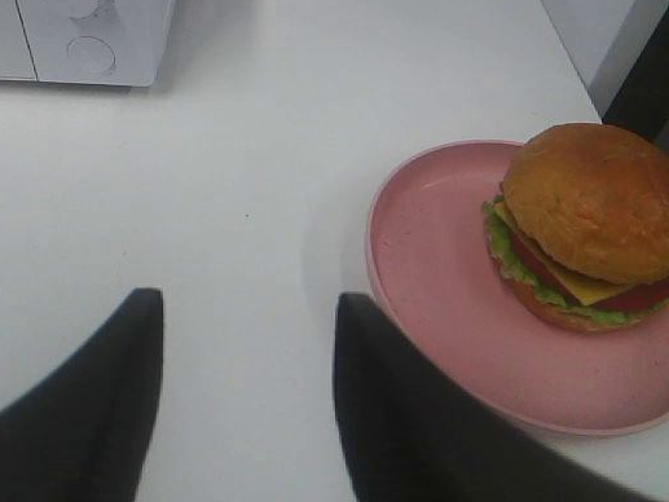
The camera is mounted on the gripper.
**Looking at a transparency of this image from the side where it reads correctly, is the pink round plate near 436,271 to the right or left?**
Right.

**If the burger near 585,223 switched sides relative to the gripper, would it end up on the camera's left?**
Yes.

